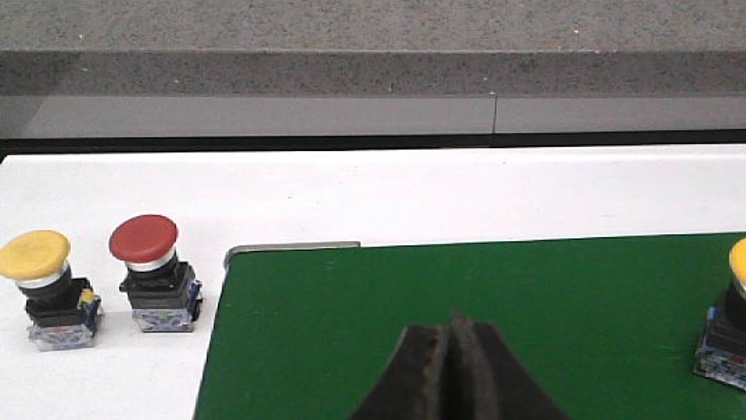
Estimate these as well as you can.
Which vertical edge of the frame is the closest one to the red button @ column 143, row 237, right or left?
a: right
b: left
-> b
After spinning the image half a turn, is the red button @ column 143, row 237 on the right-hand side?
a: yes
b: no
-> a
